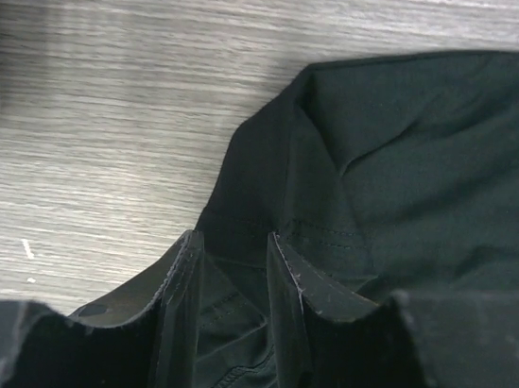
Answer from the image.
[INFO] end effector lateral offset to the black cloth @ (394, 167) (inches; count right as positive): 3
